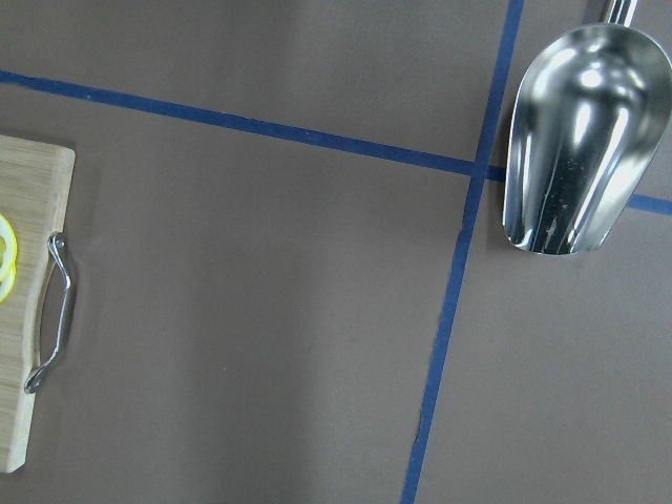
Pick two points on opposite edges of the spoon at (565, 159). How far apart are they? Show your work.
Actual span ≈ 14.9 cm
Opposite edges: (522, 248), (631, 29)
Apparent span = √((631 - 522)² + (248 - 29)²) = 245 px
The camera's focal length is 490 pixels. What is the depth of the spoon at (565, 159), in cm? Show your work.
Distance from the camera = focal length × actual span / apparent span = 490 × 14.9 / 245 = 29.8 cm
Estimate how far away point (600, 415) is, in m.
0.35
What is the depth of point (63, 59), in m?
0.35
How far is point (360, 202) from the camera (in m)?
0.35
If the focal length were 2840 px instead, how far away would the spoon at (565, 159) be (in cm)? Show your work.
Distance from the camera = focal length × actual span / apparent span = 2840 × 14.9 / 245 = 172.7 cm
